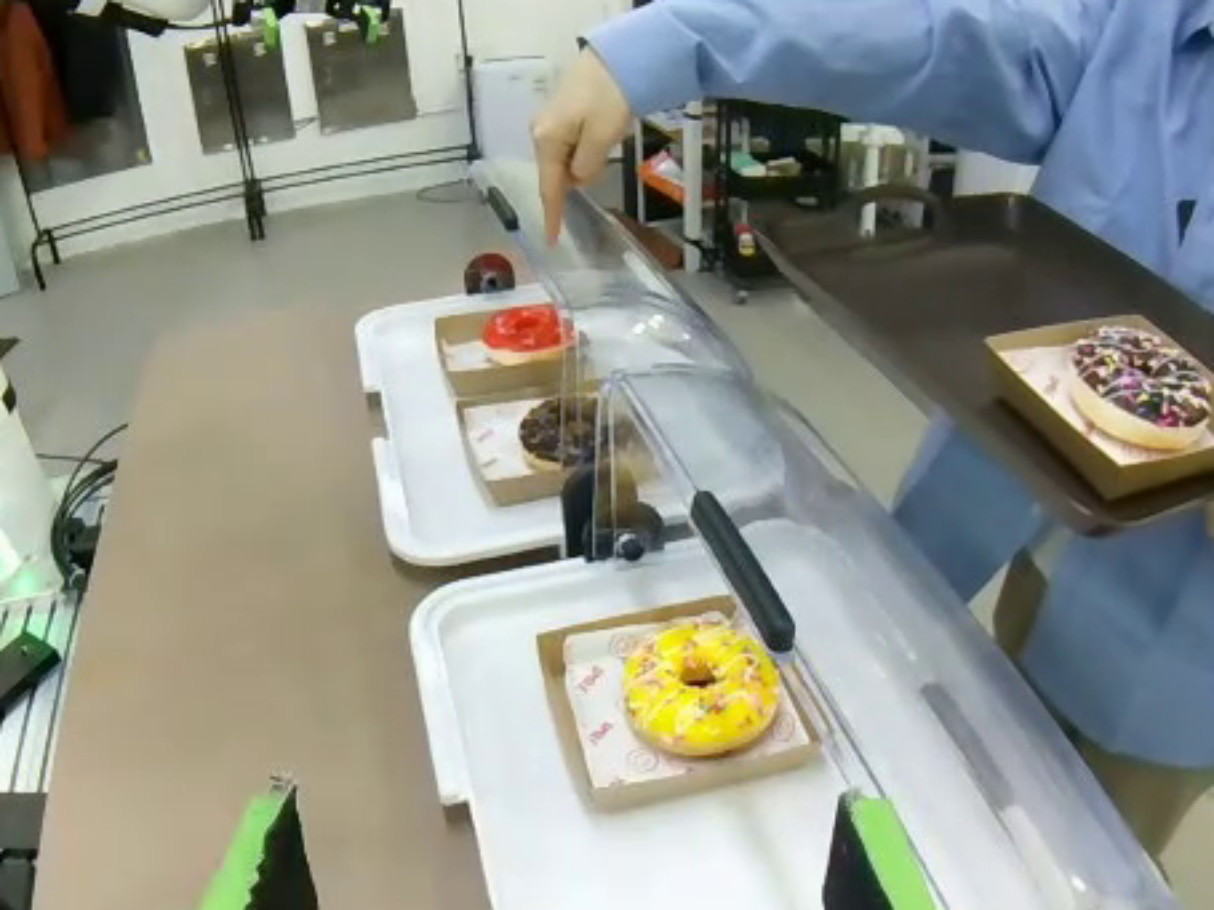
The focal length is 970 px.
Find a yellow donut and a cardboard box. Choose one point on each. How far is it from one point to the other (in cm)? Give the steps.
Yellow donut: at (703, 689), depth ≈ 55.2 cm
Cardboard box: at (649, 775), depth ≈ 54.0 cm
Gap in the image plane ≈ 5.7 cm
Depth gap = 55.2 - 54.0 = 1.2 cm
Distance = sqrt(gap in the image plane^2 + depth gap^2) = sqrt(5.7^2 + 1.2^2) = 5.8 cm
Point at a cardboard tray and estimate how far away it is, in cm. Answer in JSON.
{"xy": [711, 775], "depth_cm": 52.6}
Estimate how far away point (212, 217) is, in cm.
396.8
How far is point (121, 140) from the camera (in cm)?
365.3
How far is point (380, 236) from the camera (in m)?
3.653
